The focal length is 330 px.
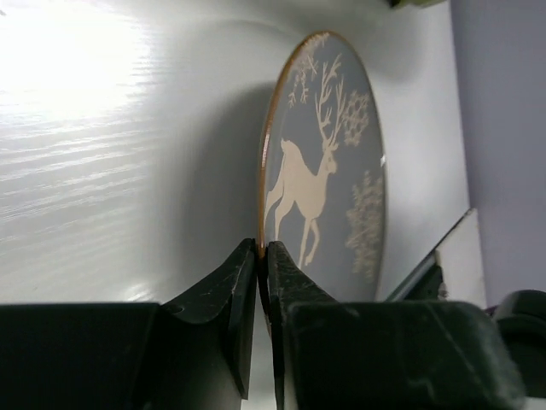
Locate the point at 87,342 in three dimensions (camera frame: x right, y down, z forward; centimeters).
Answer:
(-1.8, 1.3, 3.2)

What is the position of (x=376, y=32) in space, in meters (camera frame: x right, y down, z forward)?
(0.097, -0.168, 0.315)

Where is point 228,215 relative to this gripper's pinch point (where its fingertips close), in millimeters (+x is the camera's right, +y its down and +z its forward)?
(-21, -13, 40)

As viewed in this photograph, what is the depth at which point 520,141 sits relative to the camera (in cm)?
49.0

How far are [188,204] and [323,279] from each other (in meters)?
0.087

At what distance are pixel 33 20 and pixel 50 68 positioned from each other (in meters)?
0.017

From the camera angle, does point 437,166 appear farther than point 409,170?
Yes

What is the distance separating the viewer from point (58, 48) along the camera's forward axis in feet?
0.426

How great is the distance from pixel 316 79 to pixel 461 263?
436 millimetres

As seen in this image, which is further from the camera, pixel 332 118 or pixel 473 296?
pixel 473 296

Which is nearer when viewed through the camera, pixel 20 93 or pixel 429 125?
pixel 20 93

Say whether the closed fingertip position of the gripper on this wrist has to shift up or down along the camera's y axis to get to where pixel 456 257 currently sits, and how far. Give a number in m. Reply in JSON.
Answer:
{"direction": "down", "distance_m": 0.053}

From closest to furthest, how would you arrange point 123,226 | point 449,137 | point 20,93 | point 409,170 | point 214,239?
1. point 20,93
2. point 123,226
3. point 214,239
4. point 409,170
5. point 449,137

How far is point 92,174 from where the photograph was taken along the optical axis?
139 millimetres

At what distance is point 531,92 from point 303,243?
19.12 inches

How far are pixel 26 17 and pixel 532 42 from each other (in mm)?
572

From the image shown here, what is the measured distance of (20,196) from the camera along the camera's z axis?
0.397ft

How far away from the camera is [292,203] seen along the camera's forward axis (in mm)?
168

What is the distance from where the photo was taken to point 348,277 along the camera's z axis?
0.212 metres

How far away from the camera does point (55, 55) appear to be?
129mm

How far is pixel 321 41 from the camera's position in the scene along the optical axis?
0.173 meters

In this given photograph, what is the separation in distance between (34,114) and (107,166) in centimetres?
3.2

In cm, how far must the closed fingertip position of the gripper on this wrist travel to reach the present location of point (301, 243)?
3.4

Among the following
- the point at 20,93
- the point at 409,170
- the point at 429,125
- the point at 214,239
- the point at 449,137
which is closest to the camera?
the point at 20,93

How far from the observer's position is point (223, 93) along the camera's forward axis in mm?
188

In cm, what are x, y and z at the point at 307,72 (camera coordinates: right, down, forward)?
(1.6, -7.0, 16.9)

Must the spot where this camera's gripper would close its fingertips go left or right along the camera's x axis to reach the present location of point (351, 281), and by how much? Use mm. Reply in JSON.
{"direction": "right", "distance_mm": 54}
